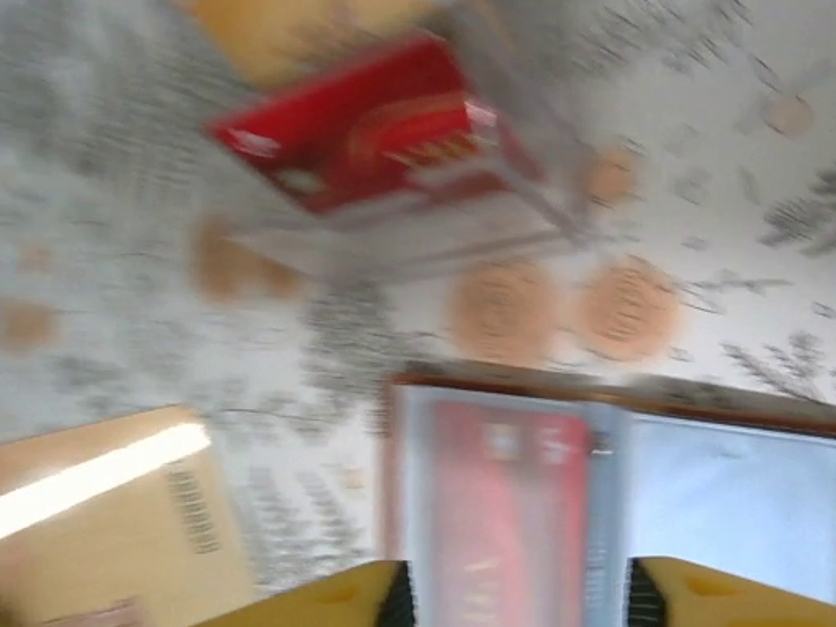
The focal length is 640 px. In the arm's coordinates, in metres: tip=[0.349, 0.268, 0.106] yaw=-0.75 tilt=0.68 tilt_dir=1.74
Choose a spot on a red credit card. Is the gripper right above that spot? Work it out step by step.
Red credit card: at (507, 507)
Where the gripper would land: (689, 469)
Error right in the image: about -0.055 m
Error up in the image: about -0.019 m
Image right, in the arm's axes = (cos(yaw), sin(yaw)) = (cos(-0.75), sin(-0.75)) = (0.732, -0.682)
Image up, in the arm's axes = (-sin(yaw), cos(yaw)) = (0.682, 0.732)
Move = error right * image right + error up * image up = -0.055 * (0.732, -0.682) + (-0.019) * (0.682, 0.732) = (-0.053, 0.024) m
New position = tip + move = (0.349, 0.268) + (-0.053, 0.024) = (0.296, 0.292) m
Distance to move = sqrt((-0.053)^2 + 0.024^2) = 0.058 m
Lined up (within 0.02 m)? 0.058 >= 0.02, so no
